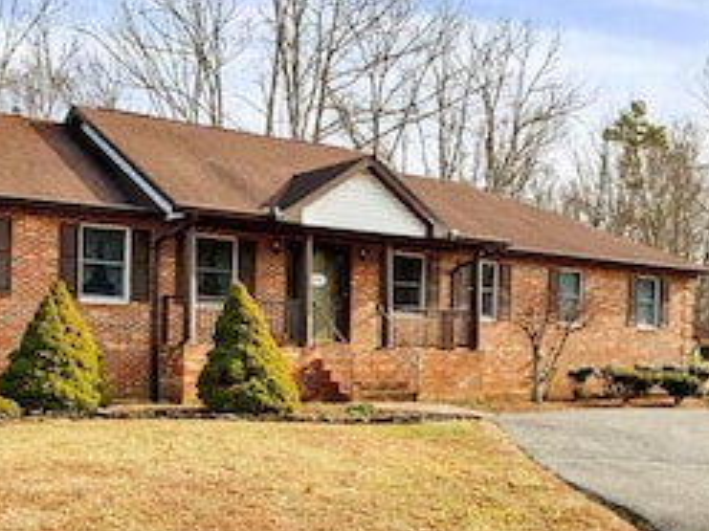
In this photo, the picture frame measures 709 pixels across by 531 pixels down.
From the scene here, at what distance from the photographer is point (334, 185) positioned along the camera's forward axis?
1986cm

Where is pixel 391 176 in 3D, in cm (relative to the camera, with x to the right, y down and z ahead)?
(69, -179, 2095)

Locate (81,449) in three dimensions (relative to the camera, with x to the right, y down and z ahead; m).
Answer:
(-3.01, 2.02, 11.15)

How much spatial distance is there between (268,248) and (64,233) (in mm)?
4197

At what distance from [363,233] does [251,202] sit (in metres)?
2.42

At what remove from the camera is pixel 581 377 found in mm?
24871

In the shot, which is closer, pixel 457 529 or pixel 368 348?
pixel 457 529

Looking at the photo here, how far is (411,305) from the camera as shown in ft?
74.0

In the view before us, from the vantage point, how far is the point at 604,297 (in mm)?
26831

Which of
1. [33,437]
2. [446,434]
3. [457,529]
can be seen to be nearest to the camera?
[457,529]

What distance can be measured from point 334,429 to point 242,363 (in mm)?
2169

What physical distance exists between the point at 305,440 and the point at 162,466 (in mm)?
2965

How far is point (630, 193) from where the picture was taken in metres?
48.4

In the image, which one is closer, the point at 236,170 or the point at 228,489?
the point at 228,489

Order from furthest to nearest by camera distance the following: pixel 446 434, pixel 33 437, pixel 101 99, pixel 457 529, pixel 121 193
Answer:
pixel 101 99
pixel 121 193
pixel 446 434
pixel 33 437
pixel 457 529

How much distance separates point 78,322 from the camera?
1519cm

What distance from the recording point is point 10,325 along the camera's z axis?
16.4 meters

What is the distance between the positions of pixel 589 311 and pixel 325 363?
9.22m

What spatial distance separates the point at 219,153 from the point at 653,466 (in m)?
11.7

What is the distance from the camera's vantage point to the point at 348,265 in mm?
21117

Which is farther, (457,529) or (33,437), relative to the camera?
(33,437)

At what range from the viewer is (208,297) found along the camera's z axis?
19089 mm

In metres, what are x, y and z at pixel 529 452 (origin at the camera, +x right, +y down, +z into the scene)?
(2.12, 2.31, 13.30)
